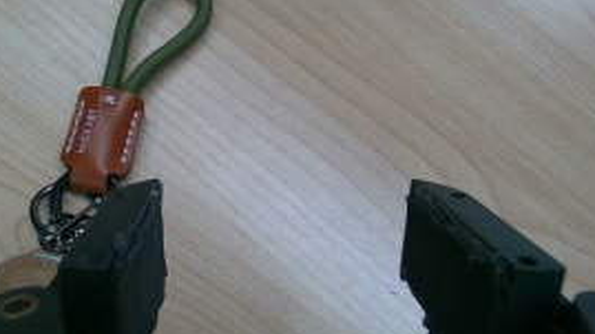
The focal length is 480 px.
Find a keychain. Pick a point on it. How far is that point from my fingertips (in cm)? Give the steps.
Where the fingertips would meet: pixel (280, 215), depth: about 11.2 cm
Keychain: pixel (98, 149), depth: about 17.6 cm
Ahead = object depth - fingertip depth = 17.6 - 11.2 = 6.4 cm
Right of the fingertips: about -6.1 cm
Down from the fingertips: about -2.0 cm
Total distance = sqrt(ahead^2 + right^2 + down^2) = sqrt(6.4^2 + (-6.1)^2 + (-2.0)^2) = 9.1 cm
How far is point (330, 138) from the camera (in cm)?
19.6
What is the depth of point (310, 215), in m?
0.188
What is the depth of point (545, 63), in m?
0.212
